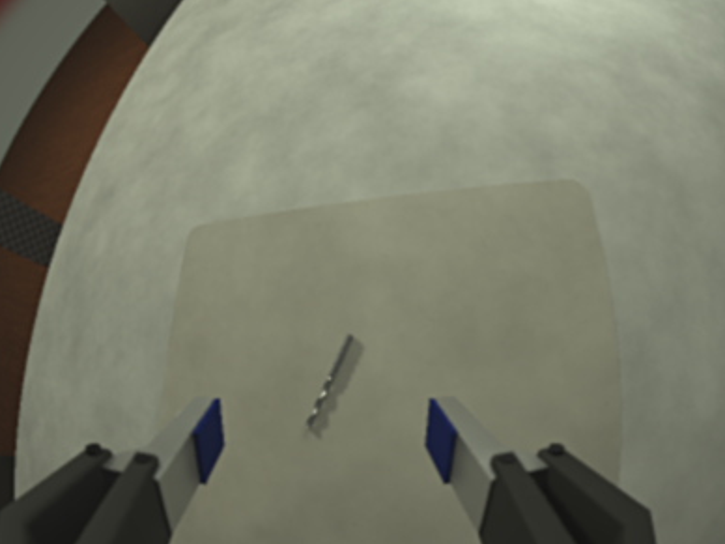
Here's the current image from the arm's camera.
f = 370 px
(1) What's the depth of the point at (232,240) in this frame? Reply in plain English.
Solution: The image puts the point at (232,240) at a depth of 244 mm.
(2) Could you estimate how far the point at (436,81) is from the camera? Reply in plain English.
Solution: From the lens, the point at (436,81) is about 242 mm away.
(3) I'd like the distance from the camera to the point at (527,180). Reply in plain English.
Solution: By my estimate, the point at (527,180) is 199 mm from the camera.
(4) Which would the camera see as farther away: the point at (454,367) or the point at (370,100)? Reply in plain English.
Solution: Seen from the camera, of the point at (454,367) and the point at (370,100) the further one is the point at (370,100).
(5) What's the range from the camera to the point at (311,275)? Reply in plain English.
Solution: The distance from the camera to the point at (311,275) is 217 mm.
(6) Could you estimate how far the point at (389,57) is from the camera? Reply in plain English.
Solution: The depth of the point at (389,57) is 265 mm.
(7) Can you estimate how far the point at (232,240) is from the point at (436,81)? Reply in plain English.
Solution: A string stretched from the point at (436,81) to the point at (232,240) would measure 184 mm.
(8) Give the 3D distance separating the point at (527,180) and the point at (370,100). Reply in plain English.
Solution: The distance separating the point at (527,180) and the point at (370,100) is roughly 127 mm.
